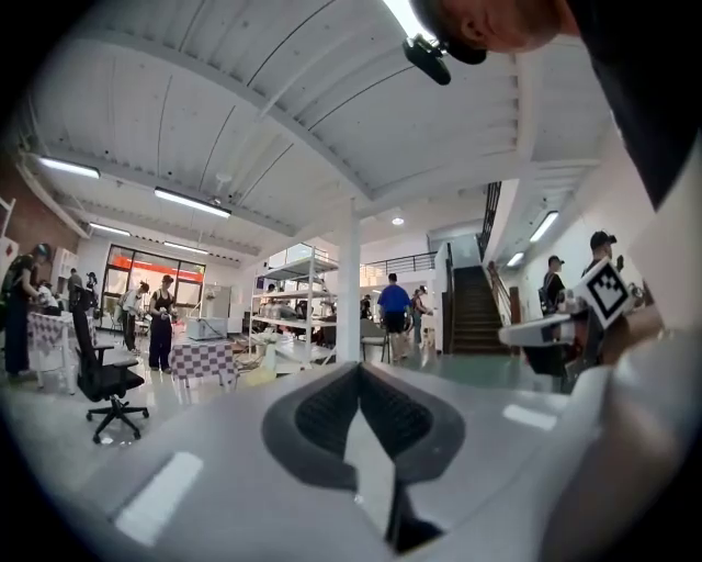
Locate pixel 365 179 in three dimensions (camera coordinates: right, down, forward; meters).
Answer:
(0.142, -1.363, 2.025)

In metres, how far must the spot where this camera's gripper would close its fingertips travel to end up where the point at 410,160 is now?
2.26

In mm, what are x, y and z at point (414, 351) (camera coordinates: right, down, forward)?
(1328, 1612, 3457)

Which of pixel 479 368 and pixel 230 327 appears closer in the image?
pixel 479 368

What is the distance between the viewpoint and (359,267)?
2.38m

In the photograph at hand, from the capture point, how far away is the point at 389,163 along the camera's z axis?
173.9 centimetres

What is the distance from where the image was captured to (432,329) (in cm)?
377.9

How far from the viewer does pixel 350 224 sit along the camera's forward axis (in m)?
2.34

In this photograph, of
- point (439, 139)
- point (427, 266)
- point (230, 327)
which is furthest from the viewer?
point (427, 266)

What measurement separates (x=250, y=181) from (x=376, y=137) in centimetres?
177.9

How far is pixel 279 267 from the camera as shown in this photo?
256.1 cm

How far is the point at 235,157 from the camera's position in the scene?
4.777 ft

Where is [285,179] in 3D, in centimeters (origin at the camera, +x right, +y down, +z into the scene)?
(-95.5, -139.2, 197.3)

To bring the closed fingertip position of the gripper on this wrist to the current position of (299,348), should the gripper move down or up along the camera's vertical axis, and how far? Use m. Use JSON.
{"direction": "down", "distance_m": 0.993}

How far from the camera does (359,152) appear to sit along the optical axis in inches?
62.61

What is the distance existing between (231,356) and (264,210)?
240.2 cm

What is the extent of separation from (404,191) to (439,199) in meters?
6.49

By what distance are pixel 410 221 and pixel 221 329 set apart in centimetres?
842.5

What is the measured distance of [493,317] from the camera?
3.37 m

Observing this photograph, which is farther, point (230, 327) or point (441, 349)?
point (230, 327)

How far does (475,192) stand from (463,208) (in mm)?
931

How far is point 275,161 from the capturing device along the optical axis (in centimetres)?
165.0

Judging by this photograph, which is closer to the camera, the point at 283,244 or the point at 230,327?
the point at 283,244

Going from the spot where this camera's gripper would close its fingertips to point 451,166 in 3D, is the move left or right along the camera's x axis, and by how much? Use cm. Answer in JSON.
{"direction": "right", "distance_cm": 116.1}

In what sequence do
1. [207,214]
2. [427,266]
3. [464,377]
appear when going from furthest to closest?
1. [427,266]
2. [207,214]
3. [464,377]

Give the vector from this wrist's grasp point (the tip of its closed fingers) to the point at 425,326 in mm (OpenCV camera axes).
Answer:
(1719, 1088, 3735)

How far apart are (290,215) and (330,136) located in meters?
1.80
